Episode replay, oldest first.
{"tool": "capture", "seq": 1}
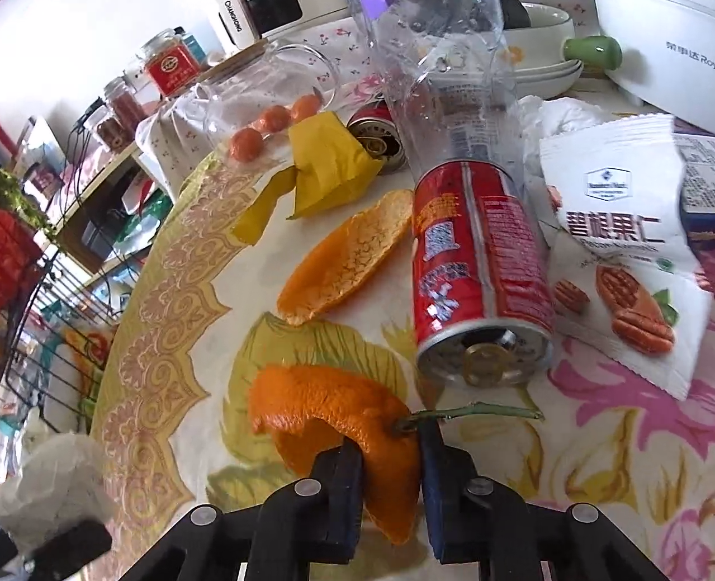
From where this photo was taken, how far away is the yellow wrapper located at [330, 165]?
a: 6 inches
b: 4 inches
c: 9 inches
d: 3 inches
c
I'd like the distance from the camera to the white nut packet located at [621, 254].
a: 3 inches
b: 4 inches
b
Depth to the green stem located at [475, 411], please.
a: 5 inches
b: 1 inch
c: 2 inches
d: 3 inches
a
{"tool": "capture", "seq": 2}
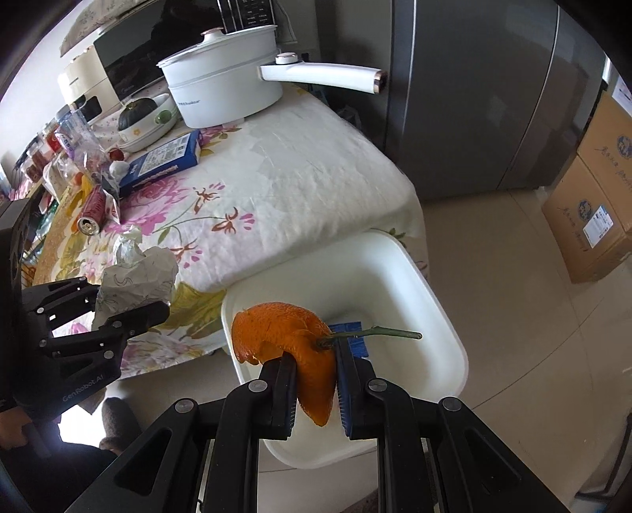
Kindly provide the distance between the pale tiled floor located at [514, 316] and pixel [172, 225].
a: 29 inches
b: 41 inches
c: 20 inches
a
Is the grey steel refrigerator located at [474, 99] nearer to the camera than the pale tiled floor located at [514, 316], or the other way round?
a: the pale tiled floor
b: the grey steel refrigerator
b
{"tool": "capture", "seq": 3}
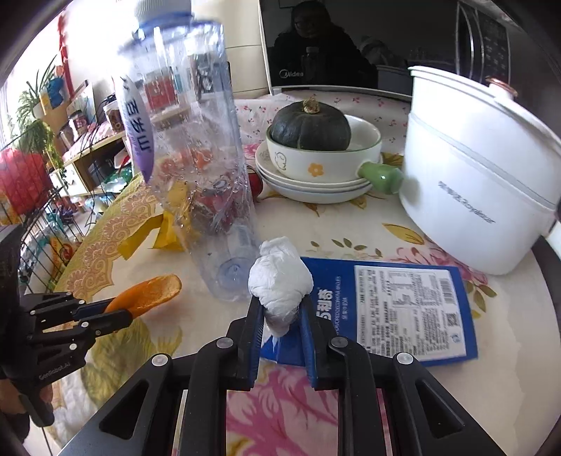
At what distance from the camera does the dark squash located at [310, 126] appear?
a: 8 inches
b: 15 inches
a
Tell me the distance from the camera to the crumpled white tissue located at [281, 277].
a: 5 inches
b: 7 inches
a
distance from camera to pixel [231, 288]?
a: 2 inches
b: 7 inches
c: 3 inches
b
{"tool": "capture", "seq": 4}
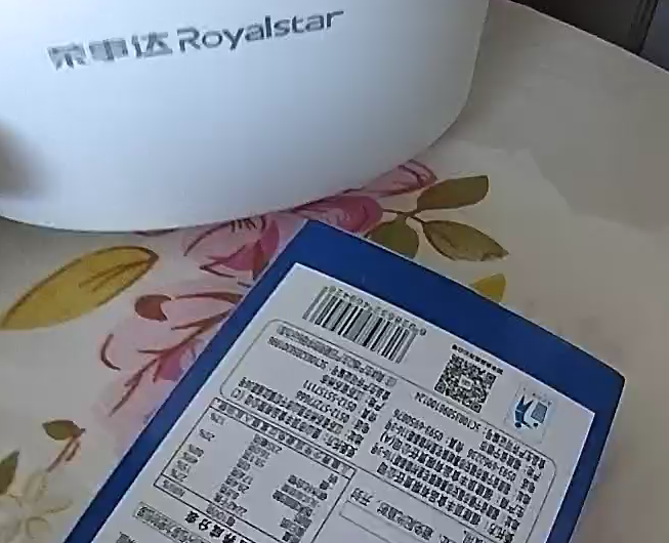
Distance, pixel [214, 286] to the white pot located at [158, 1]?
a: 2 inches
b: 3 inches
b
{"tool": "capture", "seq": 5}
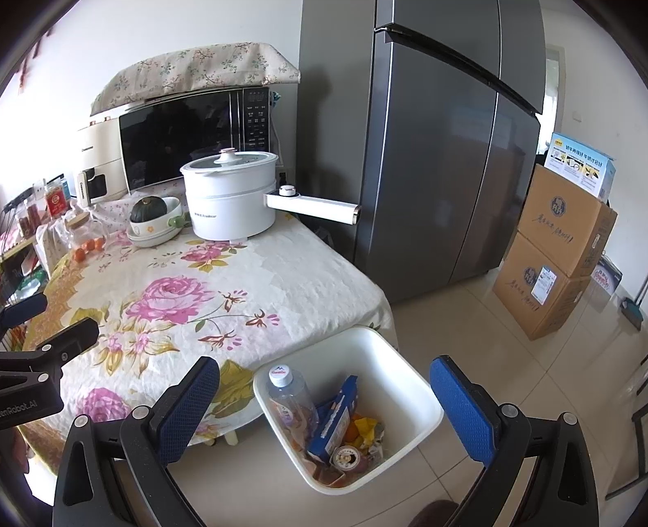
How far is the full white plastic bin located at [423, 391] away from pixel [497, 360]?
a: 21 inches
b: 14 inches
a
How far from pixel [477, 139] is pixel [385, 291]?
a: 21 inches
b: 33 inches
a
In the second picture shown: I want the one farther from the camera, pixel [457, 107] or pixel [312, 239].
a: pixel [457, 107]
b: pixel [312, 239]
a
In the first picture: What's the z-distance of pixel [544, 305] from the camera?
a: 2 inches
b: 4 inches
b
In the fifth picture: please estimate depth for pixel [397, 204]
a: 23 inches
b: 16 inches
a
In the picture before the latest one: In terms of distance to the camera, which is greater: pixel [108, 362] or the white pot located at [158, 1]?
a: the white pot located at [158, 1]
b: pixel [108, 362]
b
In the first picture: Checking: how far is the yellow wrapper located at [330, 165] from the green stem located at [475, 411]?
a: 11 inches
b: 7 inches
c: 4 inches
b
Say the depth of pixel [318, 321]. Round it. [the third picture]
4 inches
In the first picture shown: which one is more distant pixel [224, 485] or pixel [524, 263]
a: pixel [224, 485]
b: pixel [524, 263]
a
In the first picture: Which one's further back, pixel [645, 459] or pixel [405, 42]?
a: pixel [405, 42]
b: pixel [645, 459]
a
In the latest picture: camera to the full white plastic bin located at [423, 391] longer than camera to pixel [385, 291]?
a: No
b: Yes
a
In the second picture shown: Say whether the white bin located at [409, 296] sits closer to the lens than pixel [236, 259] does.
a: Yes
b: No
b
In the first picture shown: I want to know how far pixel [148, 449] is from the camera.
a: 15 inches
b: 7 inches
b
